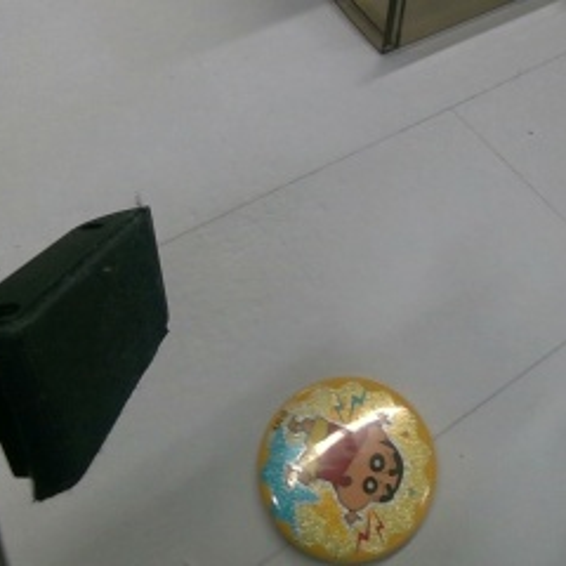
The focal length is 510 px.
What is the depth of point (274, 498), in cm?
12.3
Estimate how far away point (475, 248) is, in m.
0.165
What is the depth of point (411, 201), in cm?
17.3
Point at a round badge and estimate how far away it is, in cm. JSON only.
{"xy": [345, 458], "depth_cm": 12.7}
